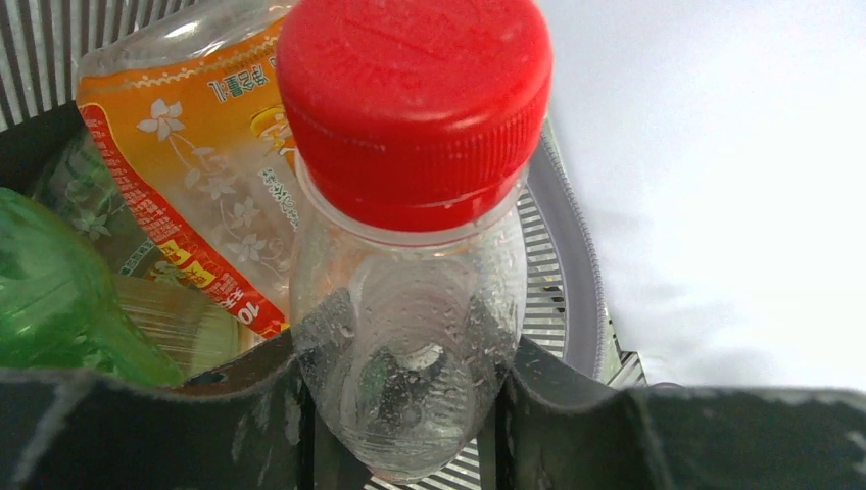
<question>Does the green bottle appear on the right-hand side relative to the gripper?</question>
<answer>No.</answer>
